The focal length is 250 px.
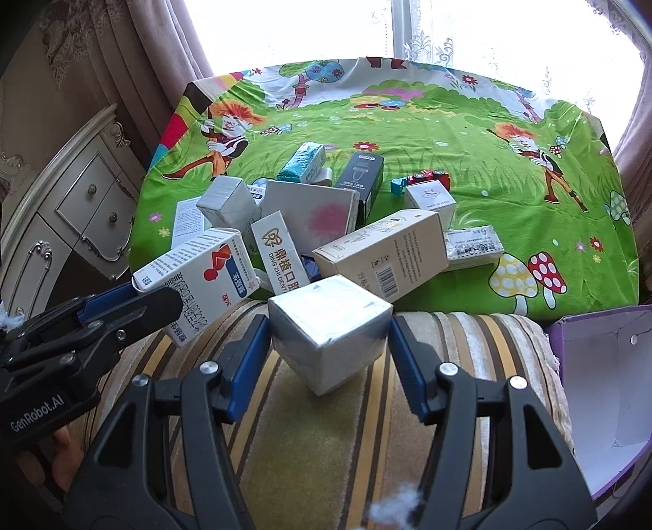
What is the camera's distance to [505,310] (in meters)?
0.20

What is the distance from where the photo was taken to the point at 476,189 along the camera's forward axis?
28.4cm

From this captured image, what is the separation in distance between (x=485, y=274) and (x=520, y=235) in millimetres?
85

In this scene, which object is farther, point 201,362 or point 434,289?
point 434,289

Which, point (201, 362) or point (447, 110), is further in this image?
point (447, 110)

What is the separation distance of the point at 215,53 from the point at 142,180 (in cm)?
46.5

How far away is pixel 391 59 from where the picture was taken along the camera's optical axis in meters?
0.50

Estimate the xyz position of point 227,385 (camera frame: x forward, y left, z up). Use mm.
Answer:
(69, 34, -43)

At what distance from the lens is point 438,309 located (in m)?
0.21

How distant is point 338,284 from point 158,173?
378 mm

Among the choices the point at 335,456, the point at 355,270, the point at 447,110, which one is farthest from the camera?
the point at 447,110

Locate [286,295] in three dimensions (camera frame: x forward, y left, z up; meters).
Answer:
(0.113, 0.020, -0.019)

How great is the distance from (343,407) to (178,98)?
72.5 cm

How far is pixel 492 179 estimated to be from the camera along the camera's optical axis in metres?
0.29

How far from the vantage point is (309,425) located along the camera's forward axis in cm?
10.2

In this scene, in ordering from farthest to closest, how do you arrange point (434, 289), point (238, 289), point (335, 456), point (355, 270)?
point (434, 289)
point (355, 270)
point (238, 289)
point (335, 456)

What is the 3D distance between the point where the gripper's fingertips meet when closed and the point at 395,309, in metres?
0.10

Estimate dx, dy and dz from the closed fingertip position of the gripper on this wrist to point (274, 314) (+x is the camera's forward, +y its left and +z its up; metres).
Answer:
(-0.019, 0.027, 0.009)

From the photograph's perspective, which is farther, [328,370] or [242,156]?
[242,156]

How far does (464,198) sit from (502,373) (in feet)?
0.75

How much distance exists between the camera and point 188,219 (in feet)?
0.87

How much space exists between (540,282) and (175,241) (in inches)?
16.16

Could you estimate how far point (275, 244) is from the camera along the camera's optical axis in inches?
8.32

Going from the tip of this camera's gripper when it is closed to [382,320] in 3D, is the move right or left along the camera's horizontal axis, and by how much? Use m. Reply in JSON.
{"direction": "right", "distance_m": 0.022}

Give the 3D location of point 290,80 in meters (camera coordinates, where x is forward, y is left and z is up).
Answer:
(0.528, 0.102, 0.443)

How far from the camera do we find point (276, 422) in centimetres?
10.4

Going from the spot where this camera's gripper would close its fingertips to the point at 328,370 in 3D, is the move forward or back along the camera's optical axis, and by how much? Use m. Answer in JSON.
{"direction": "back", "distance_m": 0.032}
